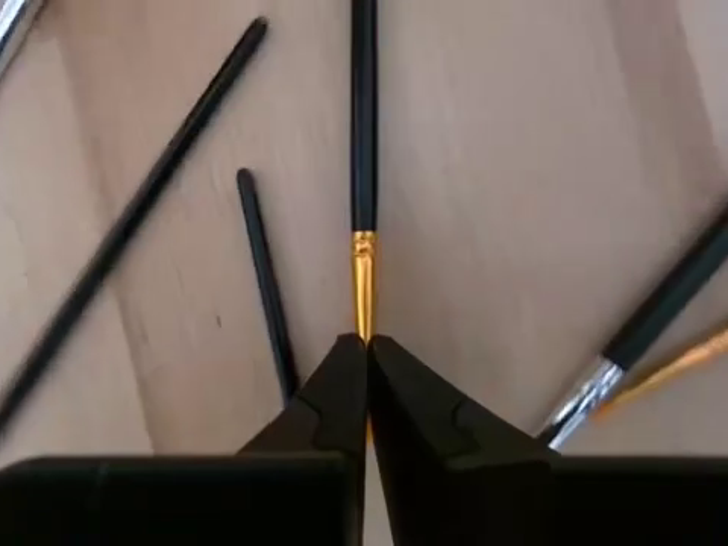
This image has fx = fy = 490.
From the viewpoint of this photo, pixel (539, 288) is eleven centimetres away.
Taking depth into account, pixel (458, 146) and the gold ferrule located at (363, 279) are four centimetres apart.
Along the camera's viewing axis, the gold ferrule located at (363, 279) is eleven centimetres out.
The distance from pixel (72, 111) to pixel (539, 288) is twelve centimetres.
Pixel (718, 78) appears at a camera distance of eleven centimetres.
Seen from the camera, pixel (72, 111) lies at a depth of twelve centimetres.
